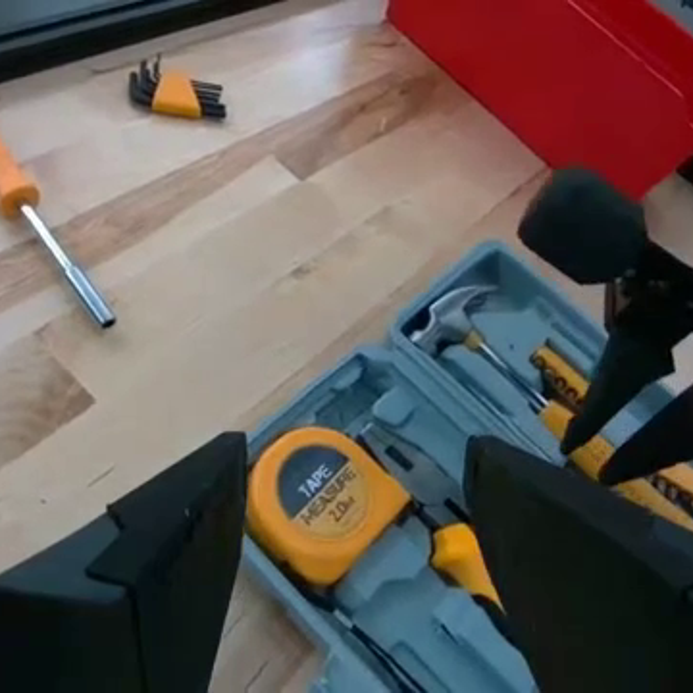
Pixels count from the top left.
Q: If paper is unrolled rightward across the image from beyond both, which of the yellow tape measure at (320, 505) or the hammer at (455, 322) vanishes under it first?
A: the yellow tape measure
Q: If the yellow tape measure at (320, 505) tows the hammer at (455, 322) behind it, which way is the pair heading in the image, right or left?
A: left
